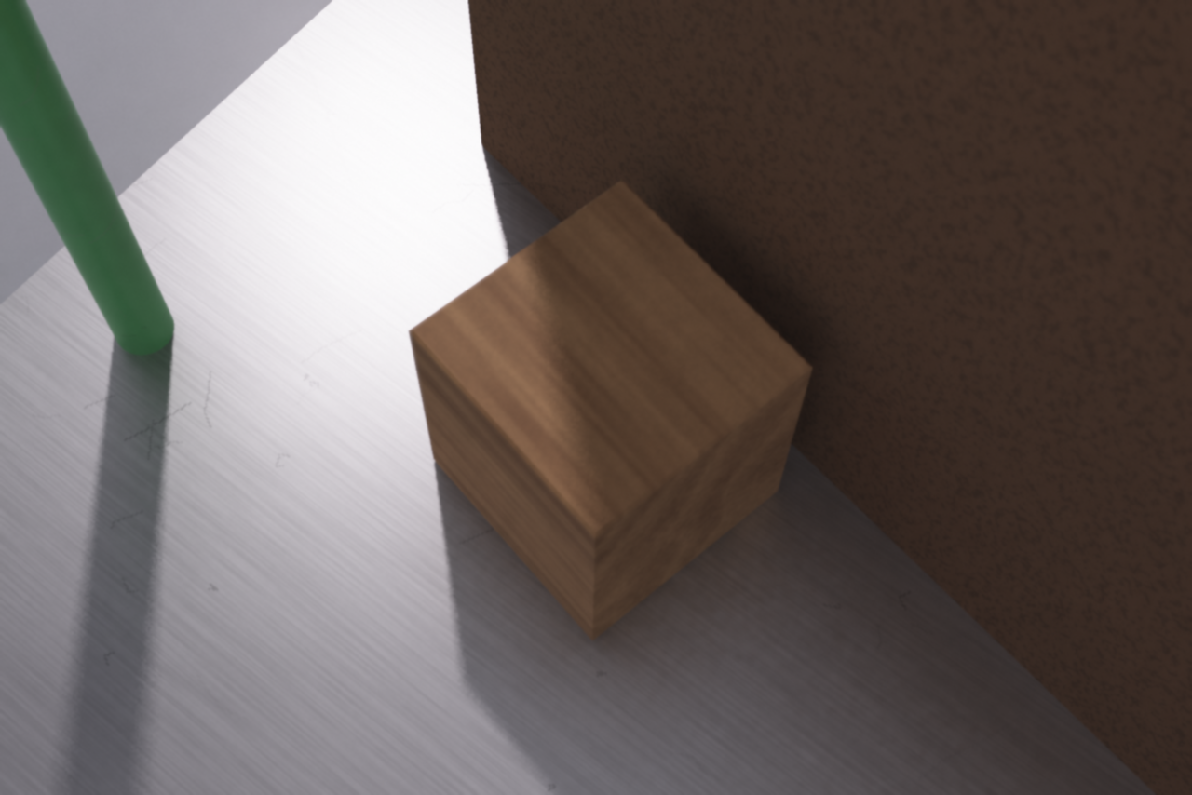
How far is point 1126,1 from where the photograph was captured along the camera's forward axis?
0.162 metres

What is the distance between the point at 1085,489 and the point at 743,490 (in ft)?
0.218

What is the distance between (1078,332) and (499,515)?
0.370 feet

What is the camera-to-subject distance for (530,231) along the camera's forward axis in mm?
320

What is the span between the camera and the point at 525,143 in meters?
0.310

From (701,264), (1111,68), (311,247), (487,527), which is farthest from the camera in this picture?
(311,247)

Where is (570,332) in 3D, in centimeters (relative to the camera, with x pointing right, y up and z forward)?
(-0.4, 1.0, 25.3)

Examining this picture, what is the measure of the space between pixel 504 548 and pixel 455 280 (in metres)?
0.057

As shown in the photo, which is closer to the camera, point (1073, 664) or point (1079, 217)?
point (1079, 217)

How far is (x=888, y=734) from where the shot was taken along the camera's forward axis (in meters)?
0.276

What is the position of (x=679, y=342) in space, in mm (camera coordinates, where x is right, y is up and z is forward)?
(13, 9, 252)

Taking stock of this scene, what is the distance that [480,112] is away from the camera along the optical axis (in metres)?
0.319

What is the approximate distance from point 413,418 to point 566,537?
0.199ft

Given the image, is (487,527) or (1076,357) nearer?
(1076,357)

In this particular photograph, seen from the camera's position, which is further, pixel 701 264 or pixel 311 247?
pixel 311 247

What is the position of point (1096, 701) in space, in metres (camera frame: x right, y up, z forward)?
(0.083, -0.051, 0.267)

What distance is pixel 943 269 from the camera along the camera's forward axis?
221 mm

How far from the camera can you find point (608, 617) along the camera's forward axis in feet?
0.912

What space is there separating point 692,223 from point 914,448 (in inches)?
2.10

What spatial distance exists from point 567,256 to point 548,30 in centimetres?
4.1

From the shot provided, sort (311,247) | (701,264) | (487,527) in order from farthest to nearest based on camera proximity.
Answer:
(311,247)
(487,527)
(701,264)

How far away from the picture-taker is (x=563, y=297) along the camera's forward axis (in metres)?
0.256

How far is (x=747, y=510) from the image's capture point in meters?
0.290
